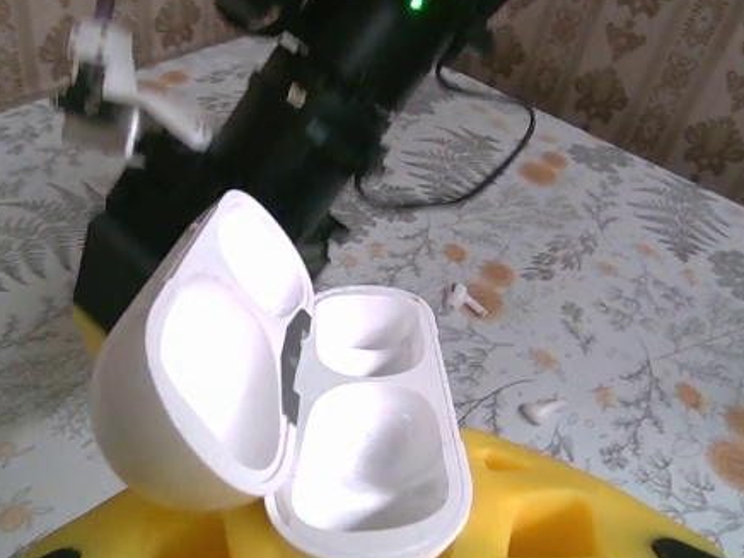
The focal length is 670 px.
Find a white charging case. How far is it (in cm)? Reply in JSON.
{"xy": [246, 386], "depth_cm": 7.1}
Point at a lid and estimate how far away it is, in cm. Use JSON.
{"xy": [193, 398], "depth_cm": 6.3}
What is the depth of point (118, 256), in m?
0.242
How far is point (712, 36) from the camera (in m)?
0.702
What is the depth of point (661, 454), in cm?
42.8
